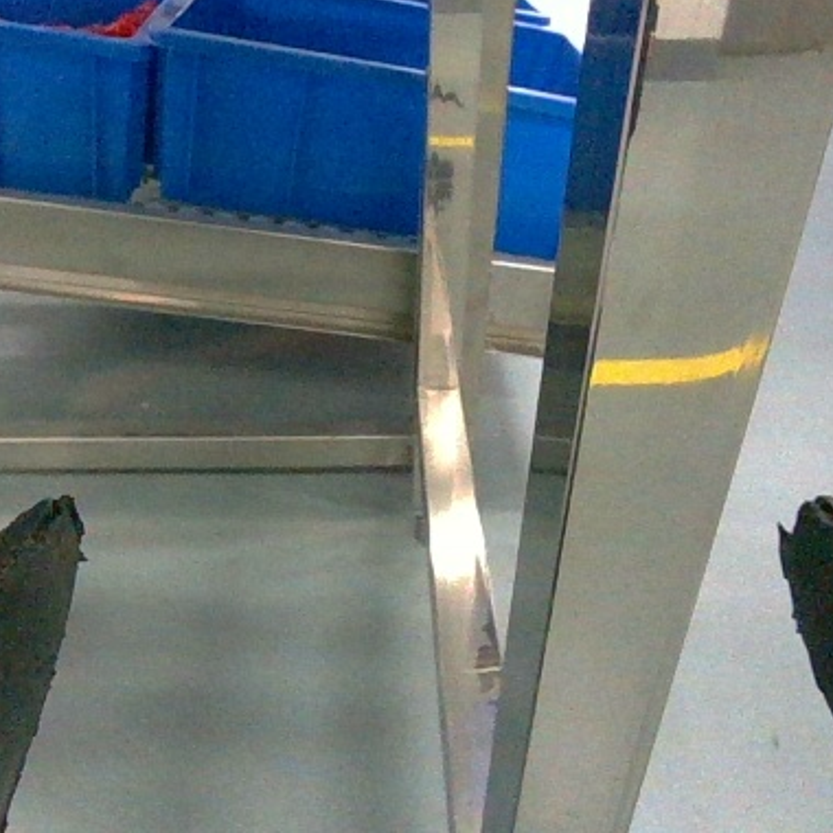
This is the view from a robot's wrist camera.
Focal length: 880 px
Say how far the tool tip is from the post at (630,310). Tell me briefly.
I'd put it at 0.099 m.
